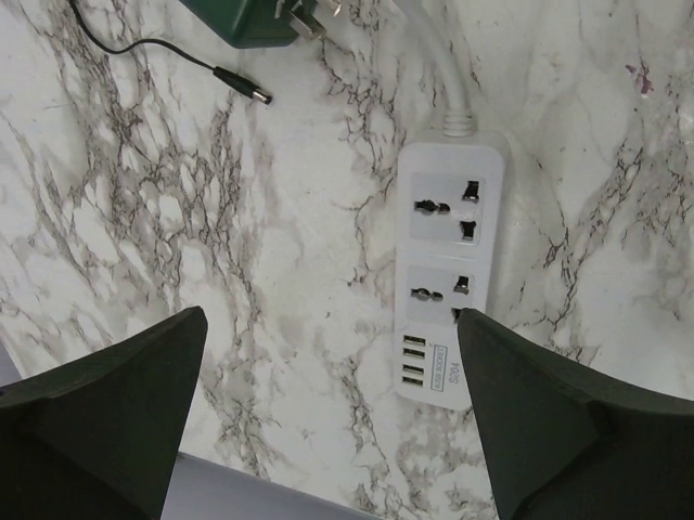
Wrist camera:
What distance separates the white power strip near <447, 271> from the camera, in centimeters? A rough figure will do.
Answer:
22
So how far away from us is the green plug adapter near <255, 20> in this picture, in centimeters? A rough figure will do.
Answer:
18
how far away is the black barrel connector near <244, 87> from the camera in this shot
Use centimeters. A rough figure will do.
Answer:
24
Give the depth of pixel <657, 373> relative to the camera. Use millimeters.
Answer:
231
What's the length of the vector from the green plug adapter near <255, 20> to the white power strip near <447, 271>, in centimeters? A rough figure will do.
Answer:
14
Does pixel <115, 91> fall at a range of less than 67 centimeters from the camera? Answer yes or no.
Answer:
Yes
